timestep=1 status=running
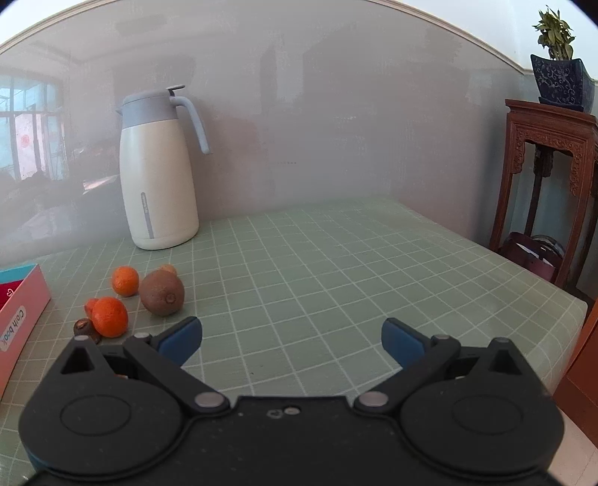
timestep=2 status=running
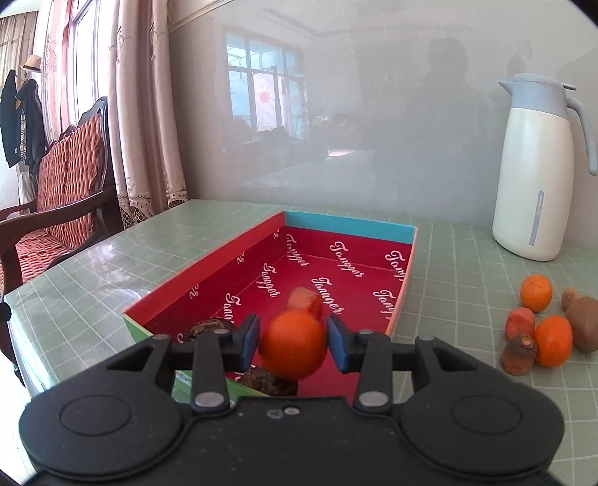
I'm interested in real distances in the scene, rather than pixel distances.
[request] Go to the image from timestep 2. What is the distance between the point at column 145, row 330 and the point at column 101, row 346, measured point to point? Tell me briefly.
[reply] Best guess: 115 mm.
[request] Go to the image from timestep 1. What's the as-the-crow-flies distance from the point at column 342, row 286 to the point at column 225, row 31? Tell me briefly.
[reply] Roughly 515 mm in a straight line.
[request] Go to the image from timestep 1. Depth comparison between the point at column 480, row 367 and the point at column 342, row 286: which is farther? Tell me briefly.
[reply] That's the point at column 342, row 286.
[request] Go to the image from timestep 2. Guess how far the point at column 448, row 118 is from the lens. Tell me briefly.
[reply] 372 mm.
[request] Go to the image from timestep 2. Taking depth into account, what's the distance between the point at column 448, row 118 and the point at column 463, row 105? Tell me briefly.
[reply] Close to 38 mm.
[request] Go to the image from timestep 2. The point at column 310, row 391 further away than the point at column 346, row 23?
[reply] No
